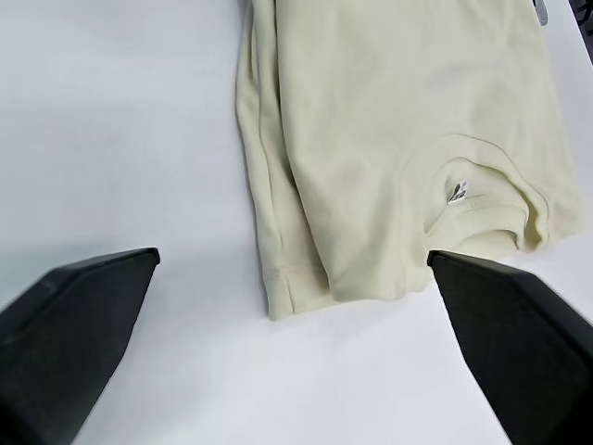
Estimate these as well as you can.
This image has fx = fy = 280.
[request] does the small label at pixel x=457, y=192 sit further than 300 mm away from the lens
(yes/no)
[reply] no
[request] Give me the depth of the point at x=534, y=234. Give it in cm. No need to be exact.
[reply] 22
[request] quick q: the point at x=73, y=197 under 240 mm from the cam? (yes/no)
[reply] yes
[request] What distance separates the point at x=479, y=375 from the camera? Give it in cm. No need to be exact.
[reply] 7
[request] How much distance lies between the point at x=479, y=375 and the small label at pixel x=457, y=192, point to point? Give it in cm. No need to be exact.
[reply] 13
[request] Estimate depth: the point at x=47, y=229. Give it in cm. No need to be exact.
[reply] 10
